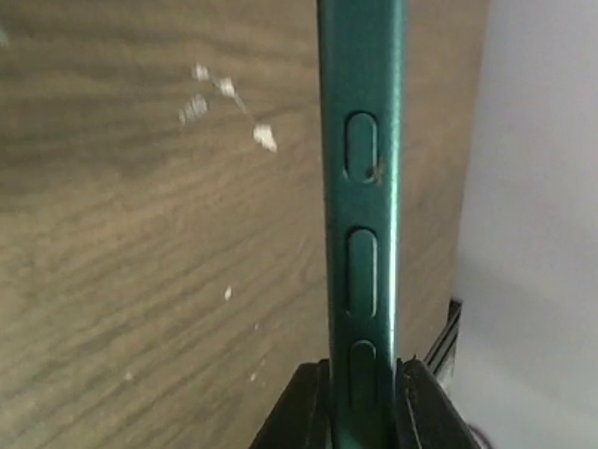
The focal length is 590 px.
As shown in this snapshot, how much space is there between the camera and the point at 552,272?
67.3 cm

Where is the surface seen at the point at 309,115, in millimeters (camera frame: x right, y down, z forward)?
(5, -55, 290)

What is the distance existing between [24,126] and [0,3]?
0.100 feet

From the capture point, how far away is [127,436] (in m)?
0.222

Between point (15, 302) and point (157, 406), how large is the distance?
0.085m

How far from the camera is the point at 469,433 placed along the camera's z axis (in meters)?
0.068

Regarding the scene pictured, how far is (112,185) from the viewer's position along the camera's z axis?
188mm

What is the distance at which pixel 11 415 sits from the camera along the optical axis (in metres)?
0.175

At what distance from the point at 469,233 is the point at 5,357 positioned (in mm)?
611

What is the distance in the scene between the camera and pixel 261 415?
1.029 feet

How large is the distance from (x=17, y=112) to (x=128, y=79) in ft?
0.128

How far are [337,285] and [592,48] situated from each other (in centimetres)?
62.6

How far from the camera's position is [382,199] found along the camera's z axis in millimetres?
61

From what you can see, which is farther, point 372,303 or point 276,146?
point 276,146

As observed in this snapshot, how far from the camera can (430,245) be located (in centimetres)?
55.2

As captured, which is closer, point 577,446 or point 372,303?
point 372,303

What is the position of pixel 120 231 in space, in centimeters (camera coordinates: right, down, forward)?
(-5.7, 0.2, 19.6)

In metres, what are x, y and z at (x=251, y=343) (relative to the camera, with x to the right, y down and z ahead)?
(-0.022, 0.056, 0.288)

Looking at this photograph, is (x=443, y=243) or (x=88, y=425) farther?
(x=443, y=243)

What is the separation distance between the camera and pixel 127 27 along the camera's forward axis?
0.585 ft

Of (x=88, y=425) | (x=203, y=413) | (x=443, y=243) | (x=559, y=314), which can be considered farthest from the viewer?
(x=559, y=314)

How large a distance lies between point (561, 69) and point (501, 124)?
88mm

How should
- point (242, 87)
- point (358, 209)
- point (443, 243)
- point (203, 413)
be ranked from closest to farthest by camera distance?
point (358, 209) < point (242, 87) < point (203, 413) < point (443, 243)
